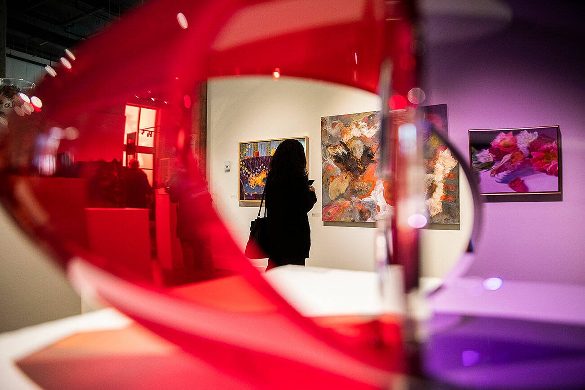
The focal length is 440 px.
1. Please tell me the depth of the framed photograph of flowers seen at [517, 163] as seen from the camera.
4696 mm.
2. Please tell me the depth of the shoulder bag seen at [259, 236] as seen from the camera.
3790 mm.
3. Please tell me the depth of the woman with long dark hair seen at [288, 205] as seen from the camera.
3541 mm.
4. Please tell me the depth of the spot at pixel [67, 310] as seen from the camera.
1986 mm.
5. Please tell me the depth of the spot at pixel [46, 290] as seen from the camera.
1940 mm.
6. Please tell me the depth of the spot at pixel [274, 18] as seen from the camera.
1467 mm.
